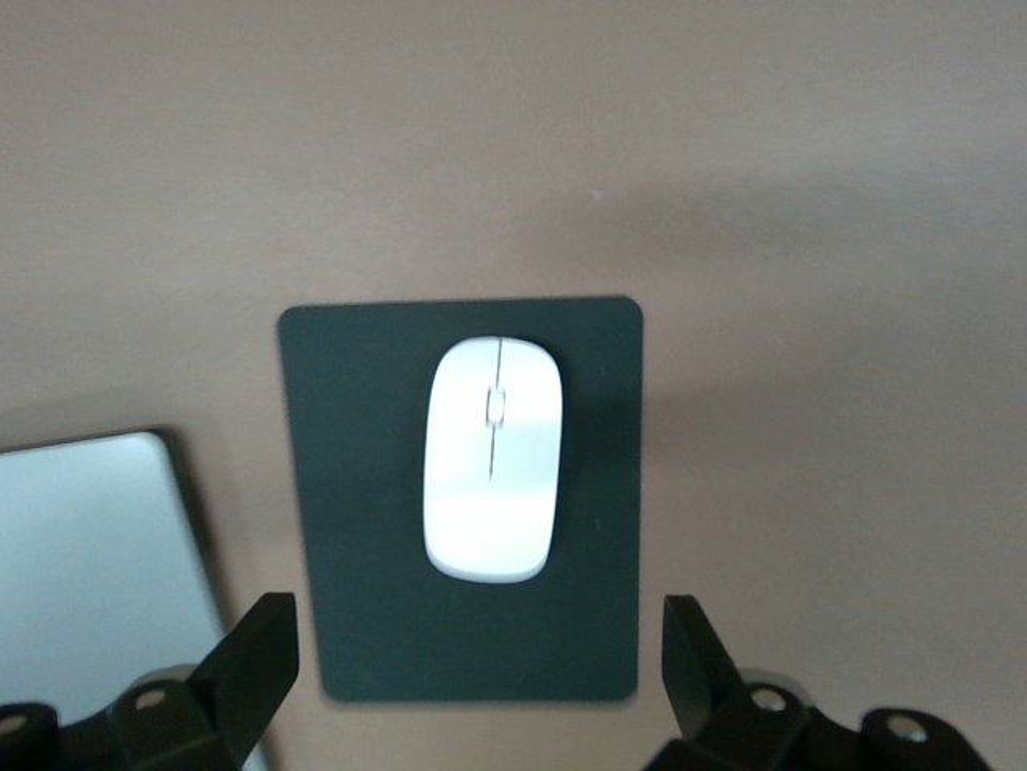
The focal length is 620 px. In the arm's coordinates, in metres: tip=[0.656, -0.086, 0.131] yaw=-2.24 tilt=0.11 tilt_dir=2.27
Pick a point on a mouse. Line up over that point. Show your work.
Mouse: at (493, 455)
Where the gripper would land: (500, 486)
Gap right in the image ≈ -0.003 m
Gap up in the image ≈ 0.015 m
Image right, in the arm's axes = (cos(yaw), sin(yaw)) = (cos(-2.24), sin(-2.24)) = (-0.620, -0.784)
Image up, in the arm's axes = (-sin(yaw), cos(yaw)) = (0.784, -0.620)
Move = gap right · image right + gap up · image up = -0.003 · (-0.620, -0.784) + 0.015 · (0.784, -0.620) = (0.014, -0.007) m
New position = tip + move = (0.656, -0.086) + (0.014, -0.007) = (0.670, -0.093) m
Length of the move = √(0.014² + (-0.007)²) = 0.016 m
Lined up to begin with (within 0.02 m)? 0.016 < 0.02, so yes
